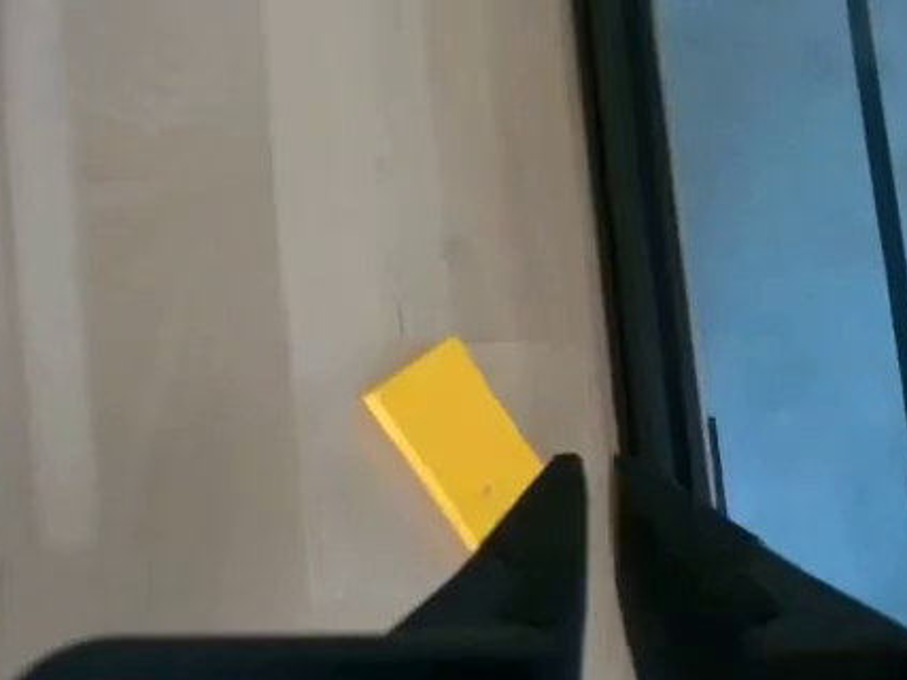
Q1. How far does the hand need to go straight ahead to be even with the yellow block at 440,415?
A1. 77 millimeters.

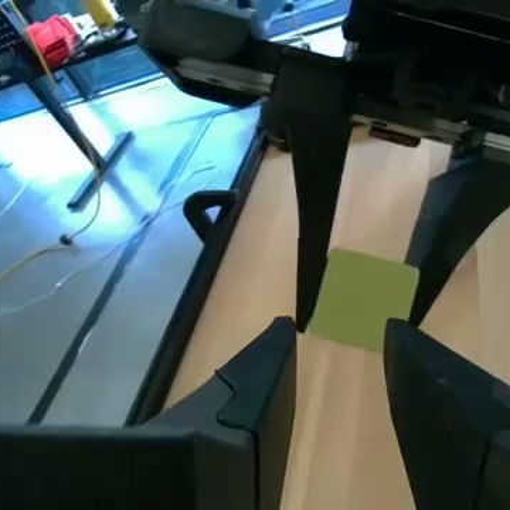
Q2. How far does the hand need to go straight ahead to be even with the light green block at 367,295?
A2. 46 millimeters.

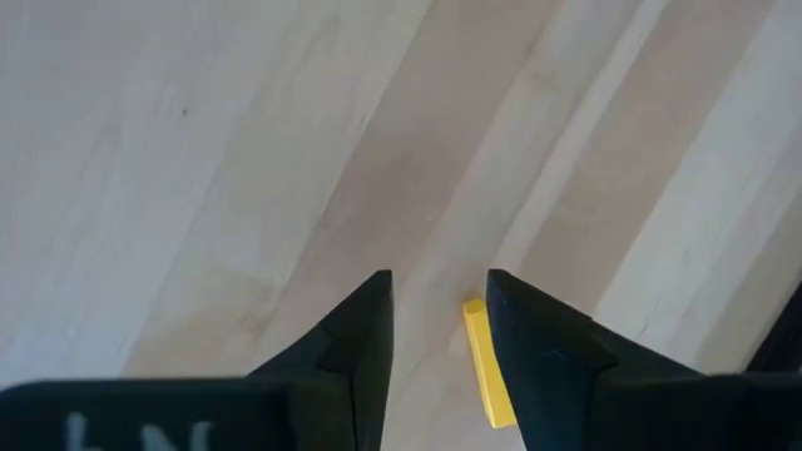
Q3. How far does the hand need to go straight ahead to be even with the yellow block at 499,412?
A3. 47 millimeters.

